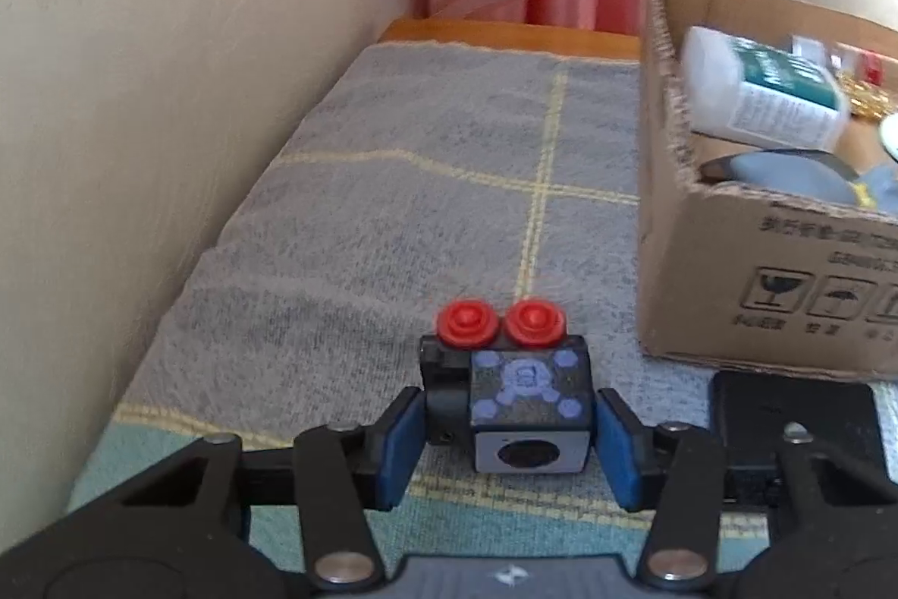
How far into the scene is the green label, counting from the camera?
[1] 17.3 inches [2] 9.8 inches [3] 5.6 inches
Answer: [2]
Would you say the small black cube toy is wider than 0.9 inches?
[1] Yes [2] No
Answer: [1]
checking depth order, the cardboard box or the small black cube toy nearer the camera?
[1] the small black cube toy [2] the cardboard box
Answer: [1]
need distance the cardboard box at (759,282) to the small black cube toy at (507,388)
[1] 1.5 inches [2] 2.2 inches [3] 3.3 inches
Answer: [3]
